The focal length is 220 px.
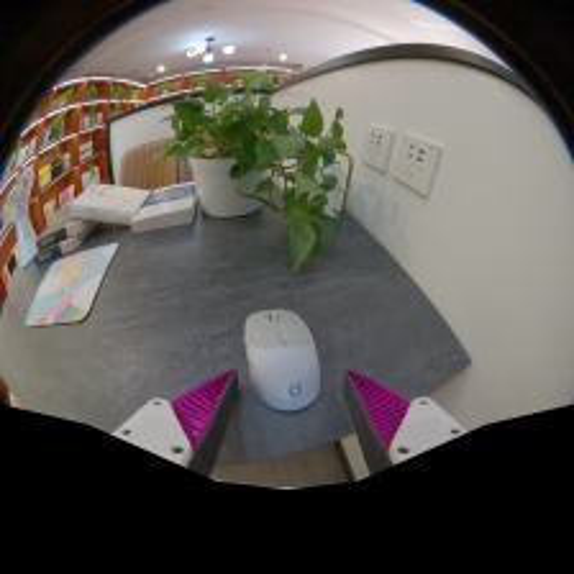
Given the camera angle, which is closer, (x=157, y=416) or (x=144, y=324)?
(x=157, y=416)

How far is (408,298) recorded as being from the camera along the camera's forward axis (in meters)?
0.293

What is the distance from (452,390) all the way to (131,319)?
456mm

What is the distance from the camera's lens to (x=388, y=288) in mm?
306

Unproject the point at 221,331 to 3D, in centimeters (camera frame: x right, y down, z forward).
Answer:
(-7.2, 4.9, 23.4)

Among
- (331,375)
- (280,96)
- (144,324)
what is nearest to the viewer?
(331,375)

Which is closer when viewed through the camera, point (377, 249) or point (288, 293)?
point (288, 293)

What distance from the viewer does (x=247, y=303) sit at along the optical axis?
267mm

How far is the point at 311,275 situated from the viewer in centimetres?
31.5

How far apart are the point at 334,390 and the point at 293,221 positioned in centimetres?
22.9

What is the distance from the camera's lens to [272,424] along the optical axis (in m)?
0.166

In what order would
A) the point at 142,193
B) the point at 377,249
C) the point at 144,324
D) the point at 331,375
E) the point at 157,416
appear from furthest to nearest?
the point at 142,193 → the point at 377,249 → the point at 144,324 → the point at 331,375 → the point at 157,416

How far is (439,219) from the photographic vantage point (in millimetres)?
257

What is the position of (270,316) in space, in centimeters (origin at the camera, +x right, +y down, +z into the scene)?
(-1.7, 3.0, 22.1)

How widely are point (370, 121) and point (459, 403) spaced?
53.5cm

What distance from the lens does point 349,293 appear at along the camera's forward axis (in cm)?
29.3

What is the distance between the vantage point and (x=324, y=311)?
0.875 ft

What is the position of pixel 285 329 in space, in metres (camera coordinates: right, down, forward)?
(-0.002, 0.039, 0.204)

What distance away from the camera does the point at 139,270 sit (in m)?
0.297

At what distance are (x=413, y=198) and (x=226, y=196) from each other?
33.4 cm

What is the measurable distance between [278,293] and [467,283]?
0.258 metres

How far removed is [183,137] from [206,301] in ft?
1.037

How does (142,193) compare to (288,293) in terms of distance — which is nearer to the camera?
(288,293)
